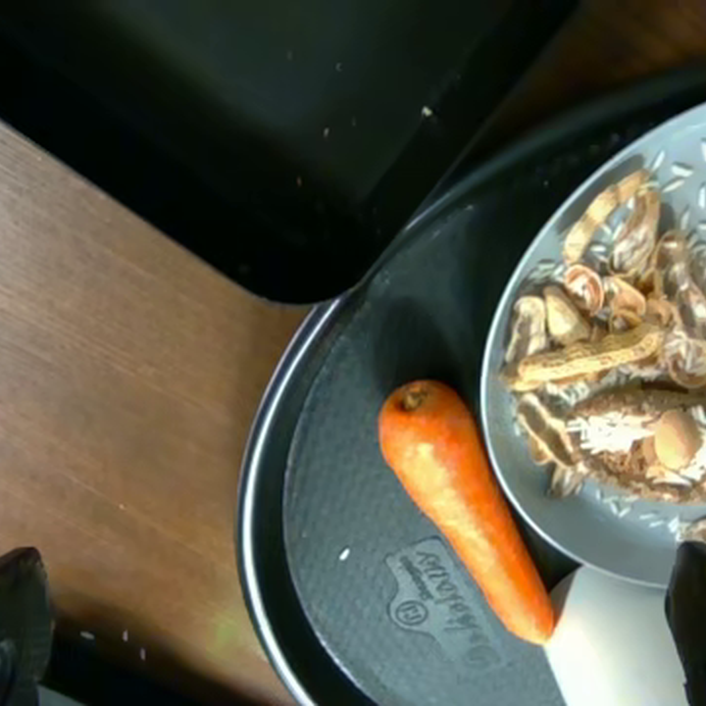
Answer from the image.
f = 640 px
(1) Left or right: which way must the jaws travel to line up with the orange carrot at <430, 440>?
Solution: Right
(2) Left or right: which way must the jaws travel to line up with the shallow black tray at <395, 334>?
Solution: Right
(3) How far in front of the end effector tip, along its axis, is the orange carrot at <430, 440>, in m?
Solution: Roughly 0.103 m
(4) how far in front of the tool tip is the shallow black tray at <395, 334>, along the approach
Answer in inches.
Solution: Roughly 5.0 in
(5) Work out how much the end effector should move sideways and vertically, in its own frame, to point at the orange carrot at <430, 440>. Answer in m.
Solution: 0.021 m to the right / 0.044 m down
